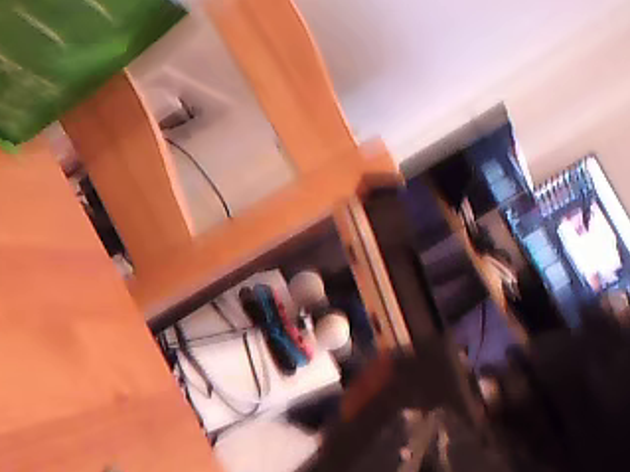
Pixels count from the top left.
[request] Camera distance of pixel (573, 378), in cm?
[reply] Approx. 20.5 cm.
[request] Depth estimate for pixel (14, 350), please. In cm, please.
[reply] Approx. 41.8 cm.
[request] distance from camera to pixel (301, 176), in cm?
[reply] Approx. 63.6 cm.
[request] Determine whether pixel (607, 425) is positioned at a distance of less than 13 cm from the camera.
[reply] No.
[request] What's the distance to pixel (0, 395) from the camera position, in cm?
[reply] Approx. 39.0 cm.
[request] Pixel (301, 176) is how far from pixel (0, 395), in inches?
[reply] Approx. 11.6 in.
